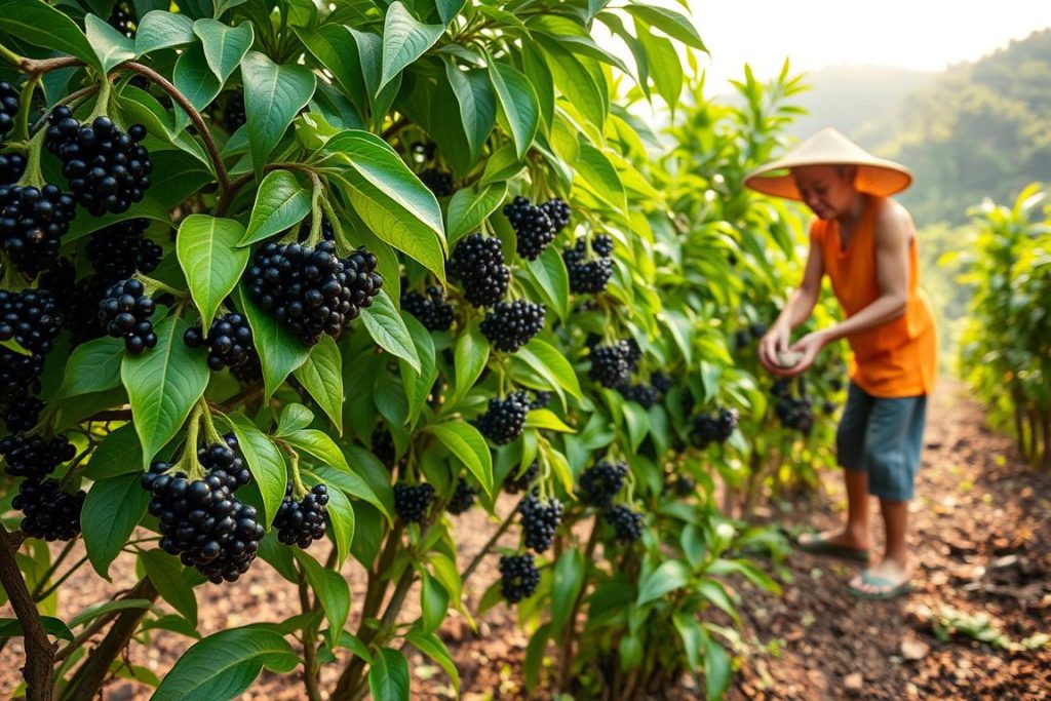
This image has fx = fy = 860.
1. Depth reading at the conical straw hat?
2.50 metres.
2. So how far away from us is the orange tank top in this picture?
2.73 metres.
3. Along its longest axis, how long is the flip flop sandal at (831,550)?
0.27 metres.
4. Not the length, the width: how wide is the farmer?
0.55 metres.
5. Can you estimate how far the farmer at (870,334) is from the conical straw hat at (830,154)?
0.62 metres.
